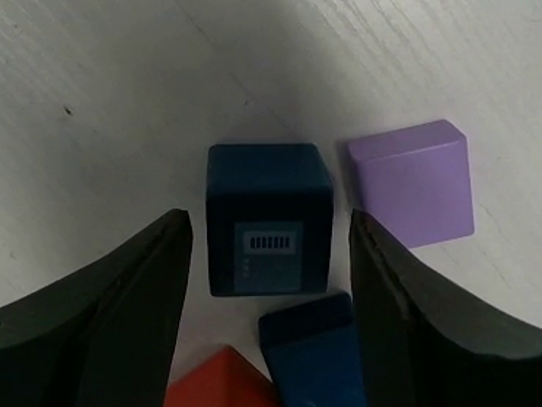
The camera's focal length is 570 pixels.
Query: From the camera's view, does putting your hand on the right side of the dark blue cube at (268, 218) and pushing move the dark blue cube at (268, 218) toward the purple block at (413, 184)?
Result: No
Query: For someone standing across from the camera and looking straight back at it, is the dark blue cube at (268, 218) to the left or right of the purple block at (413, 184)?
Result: Right
